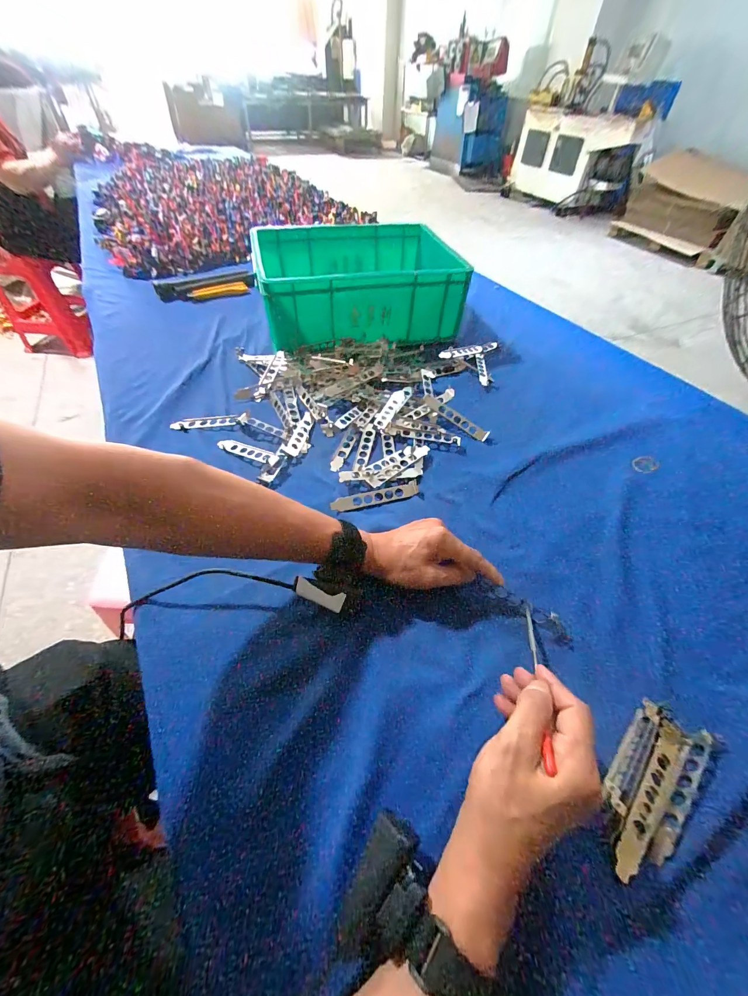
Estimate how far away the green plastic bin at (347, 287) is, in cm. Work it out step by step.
Endpoints: (256, 281), (472, 274)
Physical size ≈ 47.8 cm
Apparent size = √((472 - 256)² + (281 - 274)²) = 216 px
Focal length ≈ 360 px
Depth = focal length · physical size / apparent size = 360 · 47.8 / 216 = 79.7 cm
